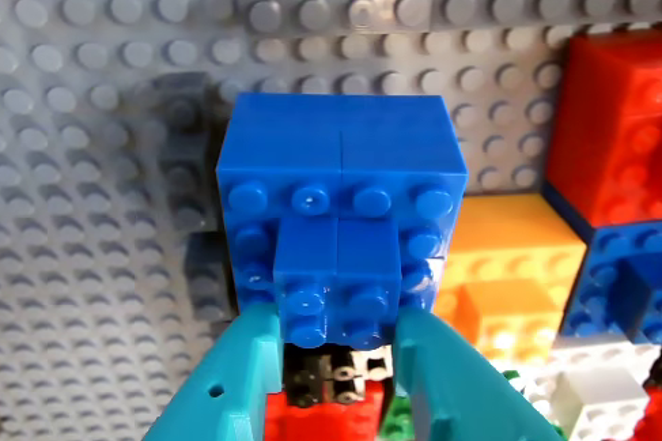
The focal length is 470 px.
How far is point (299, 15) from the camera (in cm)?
7.4
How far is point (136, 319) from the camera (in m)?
0.119
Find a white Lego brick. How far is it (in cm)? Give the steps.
Pixel: (600, 403)
Opposite edges: (595, 369), (604, 439)
Apparent size = √((604 − 595)² + (439 − 369)²) = 71 px
Physical size ≈ 1.7 cm
Depth = focal length × physical size ÷ apparent size = 470 × 1.7 ÷ 71 = 11.3 cm
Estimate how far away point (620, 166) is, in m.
0.082
